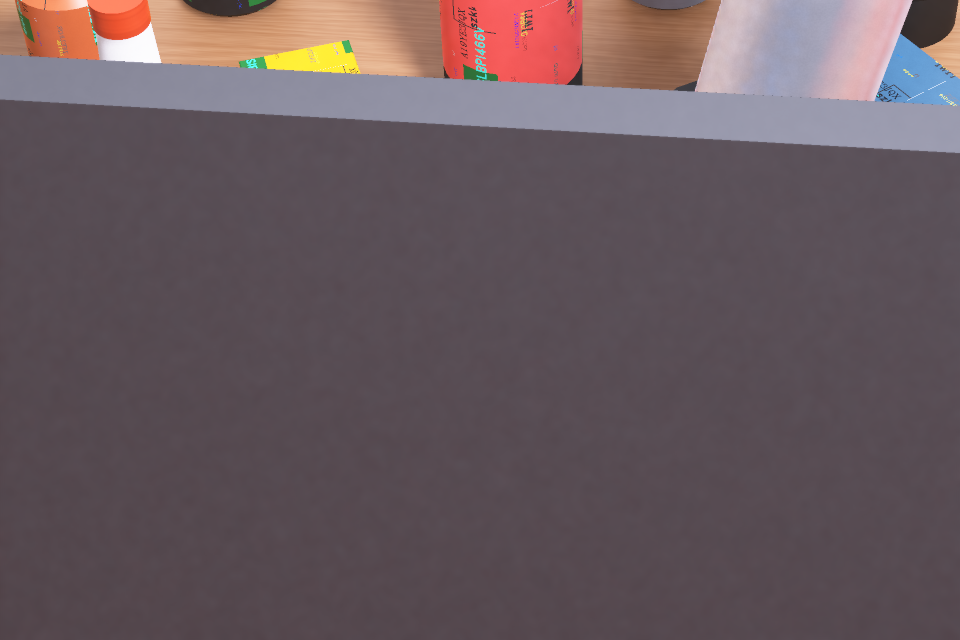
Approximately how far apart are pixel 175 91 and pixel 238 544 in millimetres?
210

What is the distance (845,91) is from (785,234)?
321 millimetres

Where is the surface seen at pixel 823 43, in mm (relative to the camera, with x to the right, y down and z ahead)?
(147, -118, 883)

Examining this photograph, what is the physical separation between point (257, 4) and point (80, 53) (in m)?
0.183

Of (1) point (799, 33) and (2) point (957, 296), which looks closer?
(2) point (957, 296)

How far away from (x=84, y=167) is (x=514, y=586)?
23.2 centimetres

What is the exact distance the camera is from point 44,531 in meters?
0.760

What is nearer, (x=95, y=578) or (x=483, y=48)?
(x=95, y=578)

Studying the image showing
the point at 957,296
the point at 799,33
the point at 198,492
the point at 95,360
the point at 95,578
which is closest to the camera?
the point at 957,296

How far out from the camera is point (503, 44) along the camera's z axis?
124.0cm

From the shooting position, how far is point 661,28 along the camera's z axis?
4.521 ft

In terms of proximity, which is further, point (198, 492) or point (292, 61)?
point (292, 61)

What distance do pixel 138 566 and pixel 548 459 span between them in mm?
175

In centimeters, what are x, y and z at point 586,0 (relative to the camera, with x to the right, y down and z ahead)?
(7.2, -21.7, 140.2)

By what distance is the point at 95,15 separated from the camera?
41.15 inches

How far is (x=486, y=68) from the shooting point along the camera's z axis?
125.6 centimetres

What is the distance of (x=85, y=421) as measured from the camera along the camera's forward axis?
709mm

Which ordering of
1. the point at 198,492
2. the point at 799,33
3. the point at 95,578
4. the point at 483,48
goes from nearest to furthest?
the point at 198,492 → the point at 95,578 → the point at 799,33 → the point at 483,48

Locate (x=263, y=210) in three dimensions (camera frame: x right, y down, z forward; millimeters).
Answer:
(-65, -33, 623)

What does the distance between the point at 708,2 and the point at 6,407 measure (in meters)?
0.794

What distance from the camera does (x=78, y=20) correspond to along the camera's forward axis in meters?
1.229

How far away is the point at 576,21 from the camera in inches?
49.55

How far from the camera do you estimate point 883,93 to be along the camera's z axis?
1.281 meters
